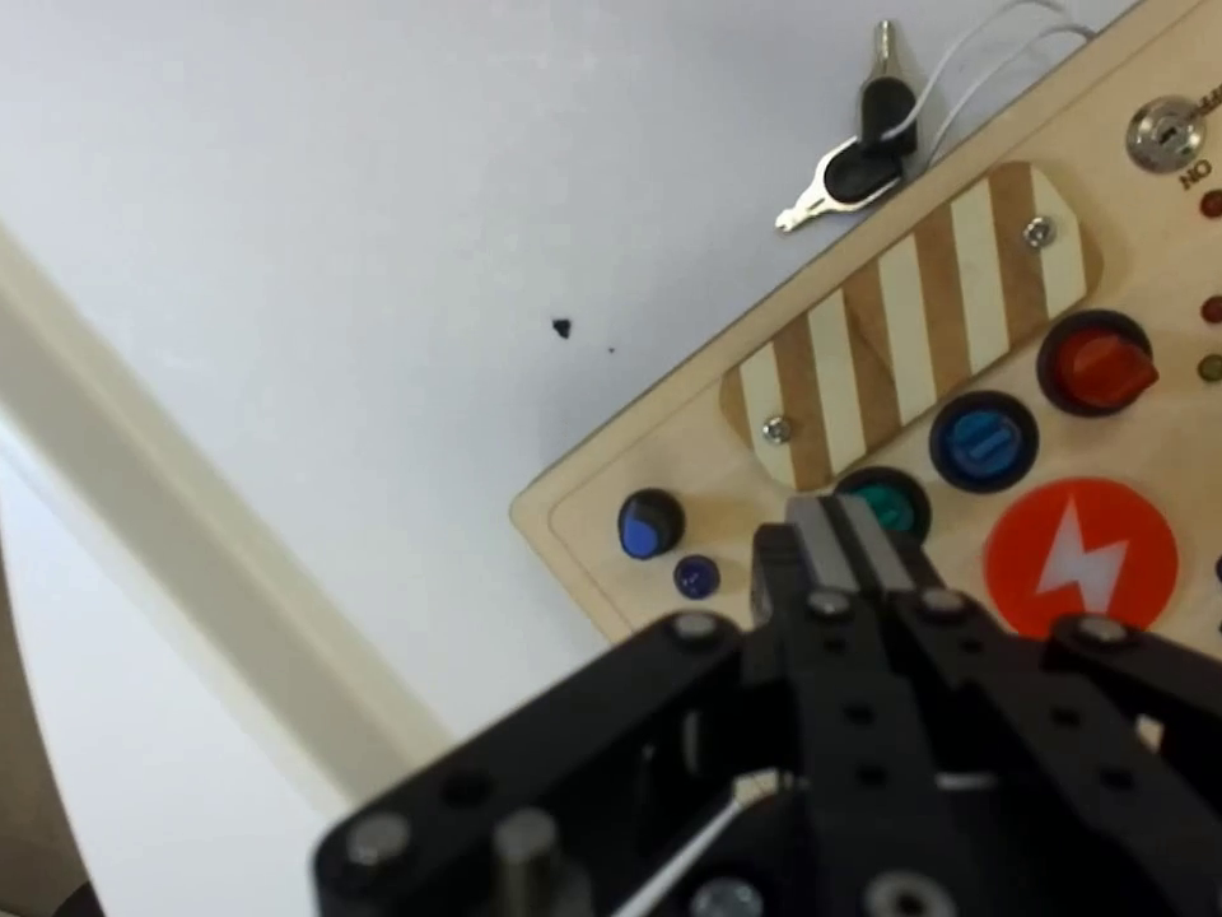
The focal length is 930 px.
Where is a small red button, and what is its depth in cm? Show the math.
Pixel: (1106, 373)
Opposite edges: (1060, 343), (1138, 394)
Apparent size = sqrt((1138 - 1060)^2 + (394 - 343)^2) = 93 px
Actual size: about 1.9 cm
Depth = focal length * actual size / apparent size = 930 * 1.9 / 93 = 19.0 cm
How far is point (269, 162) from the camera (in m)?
0.251
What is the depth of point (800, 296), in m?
0.205
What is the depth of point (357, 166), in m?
0.247
